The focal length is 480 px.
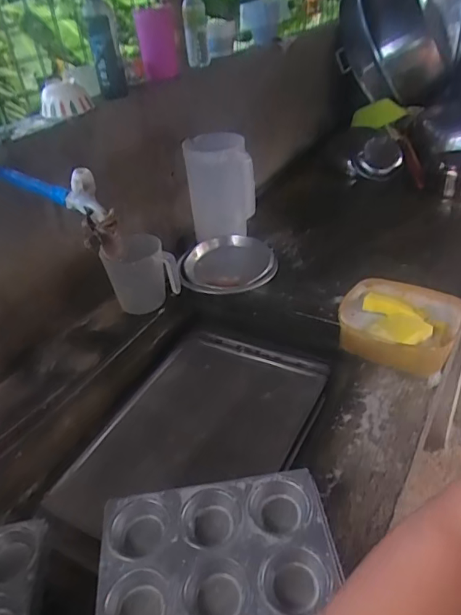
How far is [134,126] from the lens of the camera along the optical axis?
1.058 meters

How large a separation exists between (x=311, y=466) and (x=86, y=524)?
14.22 inches

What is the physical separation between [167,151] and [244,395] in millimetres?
602

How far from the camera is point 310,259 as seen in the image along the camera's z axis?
3.824 ft

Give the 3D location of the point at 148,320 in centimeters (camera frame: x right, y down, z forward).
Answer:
(-17.7, 2.9, 103.2)

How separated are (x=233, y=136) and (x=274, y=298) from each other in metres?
0.408

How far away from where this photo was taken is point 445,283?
113.4 centimetres

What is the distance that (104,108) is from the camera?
98.0cm

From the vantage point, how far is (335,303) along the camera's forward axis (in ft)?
3.275

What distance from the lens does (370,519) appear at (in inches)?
23.64

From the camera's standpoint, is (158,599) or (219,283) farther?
(219,283)

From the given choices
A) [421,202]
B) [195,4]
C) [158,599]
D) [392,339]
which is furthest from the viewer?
[421,202]

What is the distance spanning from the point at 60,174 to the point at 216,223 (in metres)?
0.453

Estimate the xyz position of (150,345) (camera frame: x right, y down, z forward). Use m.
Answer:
(-0.174, 0.082, 1.028)

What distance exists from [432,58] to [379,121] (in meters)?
0.436

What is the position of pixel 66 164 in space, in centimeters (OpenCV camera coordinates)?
(-30.6, -26.6, 88.6)

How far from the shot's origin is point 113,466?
0.831 meters

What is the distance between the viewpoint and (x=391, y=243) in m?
1.194

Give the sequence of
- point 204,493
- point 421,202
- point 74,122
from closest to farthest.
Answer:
1. point 204,493
2. point 74,122
3. point 421,202

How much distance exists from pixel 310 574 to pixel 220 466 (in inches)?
12.90

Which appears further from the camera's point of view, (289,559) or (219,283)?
(219,283)

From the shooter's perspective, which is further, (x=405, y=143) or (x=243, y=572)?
(x=405, y=143)

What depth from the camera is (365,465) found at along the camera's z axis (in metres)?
0.670
